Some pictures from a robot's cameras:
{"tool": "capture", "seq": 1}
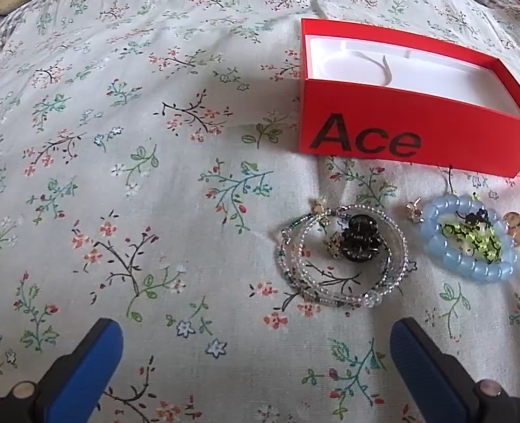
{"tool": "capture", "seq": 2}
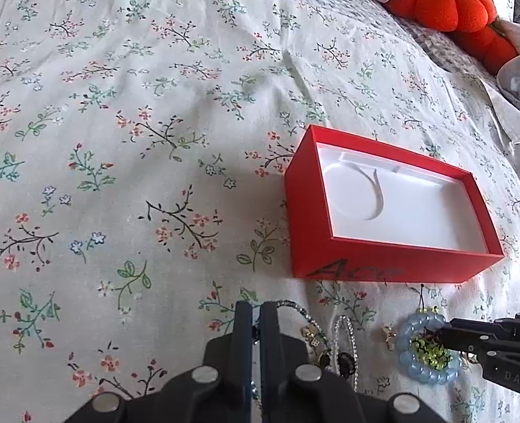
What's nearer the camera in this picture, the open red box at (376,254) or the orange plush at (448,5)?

The open red box.

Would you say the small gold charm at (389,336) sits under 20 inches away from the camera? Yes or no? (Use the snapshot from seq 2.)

Yes.

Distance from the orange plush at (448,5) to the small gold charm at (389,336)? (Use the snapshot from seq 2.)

About 33.2 inches.

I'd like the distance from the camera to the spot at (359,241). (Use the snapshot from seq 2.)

About 6.7 inches.

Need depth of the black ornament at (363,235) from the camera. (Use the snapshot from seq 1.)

About 6.4 inches.

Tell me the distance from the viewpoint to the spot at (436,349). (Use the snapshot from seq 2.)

About 8.1 inches.

